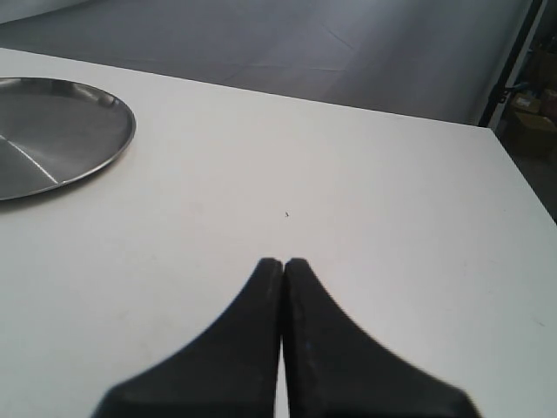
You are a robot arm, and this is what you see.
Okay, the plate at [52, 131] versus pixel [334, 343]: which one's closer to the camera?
Pixel [334, 343] is closer to the camera.
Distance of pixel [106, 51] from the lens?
I'd estimate 92.4cm.
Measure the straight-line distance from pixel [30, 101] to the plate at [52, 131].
Straight line: 7.6cm.
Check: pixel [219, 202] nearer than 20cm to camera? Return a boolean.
false
